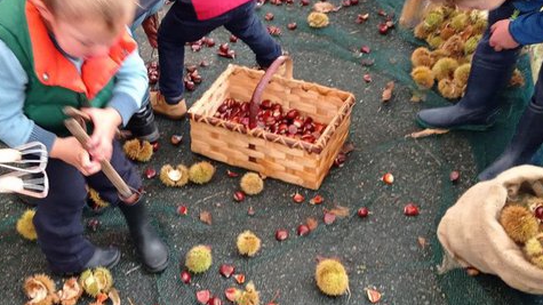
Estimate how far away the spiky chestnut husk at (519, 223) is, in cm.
194.4
